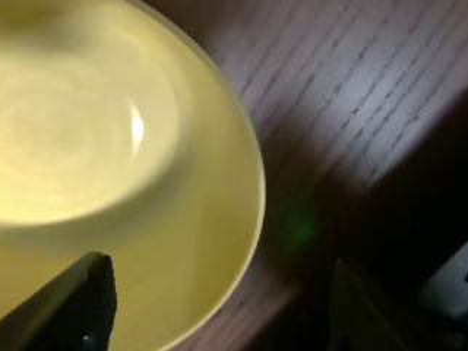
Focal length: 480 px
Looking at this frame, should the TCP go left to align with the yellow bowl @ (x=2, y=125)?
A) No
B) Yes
B)
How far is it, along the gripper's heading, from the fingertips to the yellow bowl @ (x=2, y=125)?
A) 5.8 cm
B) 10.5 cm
A)
